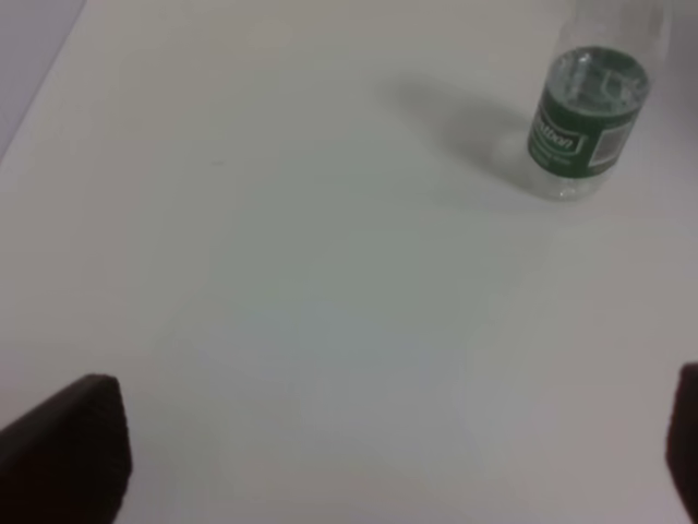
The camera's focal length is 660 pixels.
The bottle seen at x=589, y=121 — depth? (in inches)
I'd estimate 15.4 in.
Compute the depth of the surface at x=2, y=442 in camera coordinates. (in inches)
3.8 in from the camera.
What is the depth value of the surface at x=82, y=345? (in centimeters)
39.6 cm, roughly.
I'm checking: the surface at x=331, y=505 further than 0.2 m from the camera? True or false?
true
